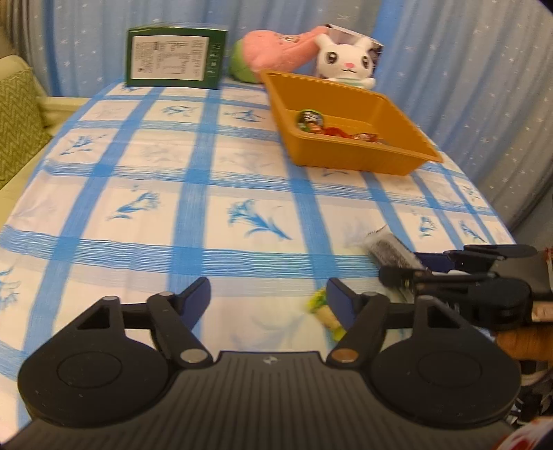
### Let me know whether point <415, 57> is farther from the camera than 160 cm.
No

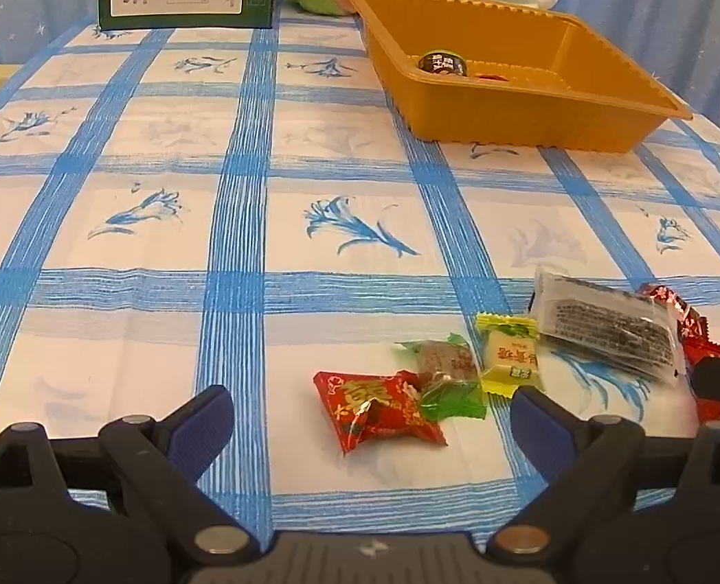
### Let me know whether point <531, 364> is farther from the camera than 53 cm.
No

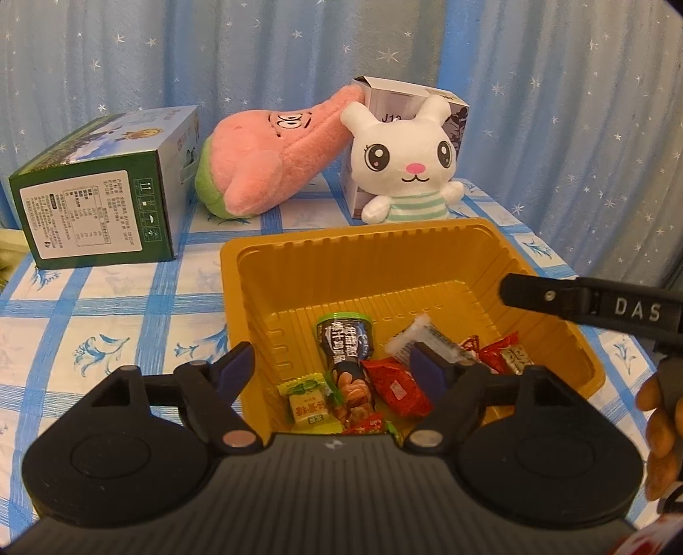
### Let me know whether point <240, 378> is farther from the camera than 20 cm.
No

